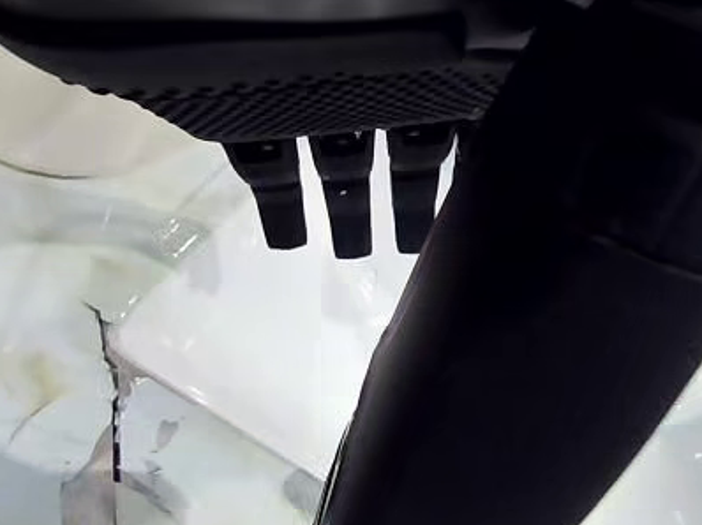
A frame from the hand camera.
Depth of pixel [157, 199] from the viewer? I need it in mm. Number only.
240
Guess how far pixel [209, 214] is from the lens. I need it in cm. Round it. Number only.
28
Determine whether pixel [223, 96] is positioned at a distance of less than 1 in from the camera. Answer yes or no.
No
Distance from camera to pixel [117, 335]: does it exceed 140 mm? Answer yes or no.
Yes
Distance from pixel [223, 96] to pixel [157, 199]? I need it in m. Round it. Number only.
0.19
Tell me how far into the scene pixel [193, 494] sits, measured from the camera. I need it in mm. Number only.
183
